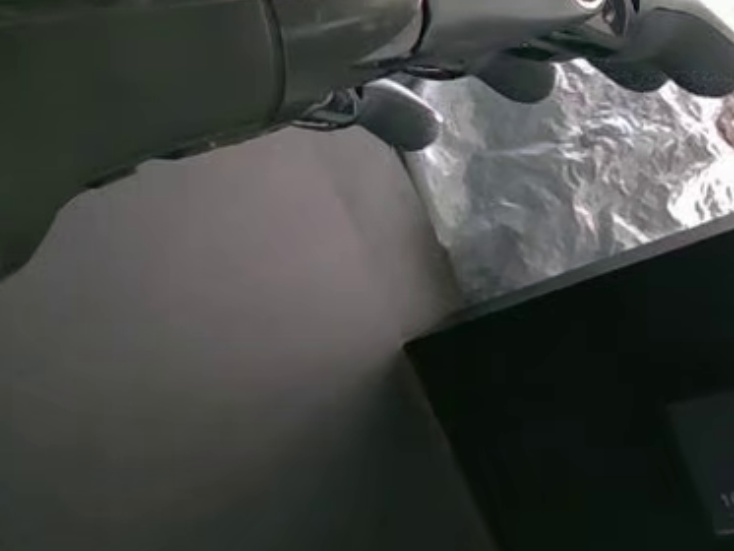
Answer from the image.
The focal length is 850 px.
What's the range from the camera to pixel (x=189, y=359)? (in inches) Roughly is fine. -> 10 inches
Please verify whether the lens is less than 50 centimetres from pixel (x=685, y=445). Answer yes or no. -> yes
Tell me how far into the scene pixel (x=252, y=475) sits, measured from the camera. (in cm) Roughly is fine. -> 26 centimetres
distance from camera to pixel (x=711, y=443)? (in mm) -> 254 millimetres
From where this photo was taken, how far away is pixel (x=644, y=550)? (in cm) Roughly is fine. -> 28 centimetres
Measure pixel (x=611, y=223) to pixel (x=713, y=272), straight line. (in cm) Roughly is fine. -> 14 centimetres
